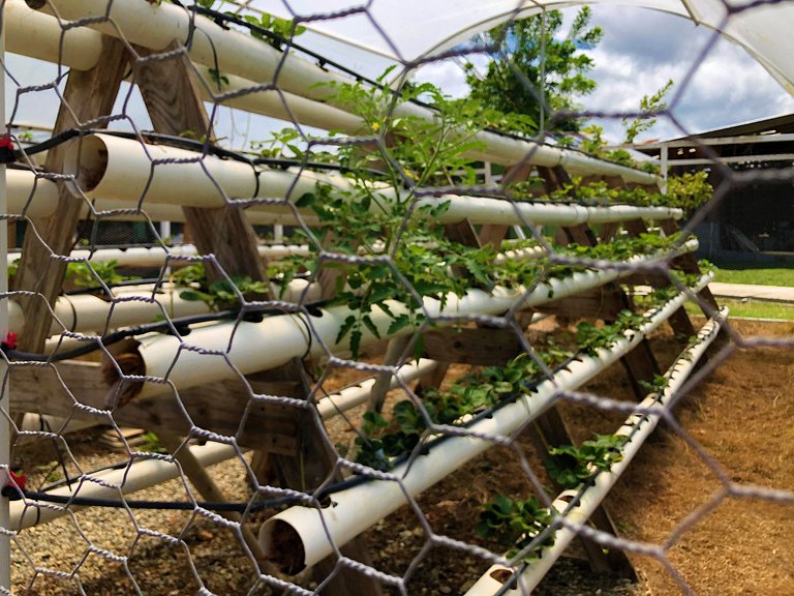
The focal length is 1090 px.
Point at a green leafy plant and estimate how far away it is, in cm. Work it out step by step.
Position in the image: (216, 289)
Edge pixels: (172, 280), (266, 293)
Apparent span = √((266 - 172)² + (293 - 280)²) = 95 px
True span ≈ 23.6 cm
Depth = focal length · true span / apparent span = 1090 · 23.6 / 95 = 270.8 cm
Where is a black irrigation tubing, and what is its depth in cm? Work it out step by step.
Position in the image: (190, 147)
Edge pixels: (13, 150), (383, 172)
Apparent span = √((383 - 13)² + (172 - 150)²) = 371 px
True span ≈ 89.9 cm
Depth = focal length · true span / apparent span = 1090 · 89.9 / 371 = 264.1 cm
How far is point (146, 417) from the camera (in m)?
2.904
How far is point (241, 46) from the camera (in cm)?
318.1
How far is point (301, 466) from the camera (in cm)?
270.9
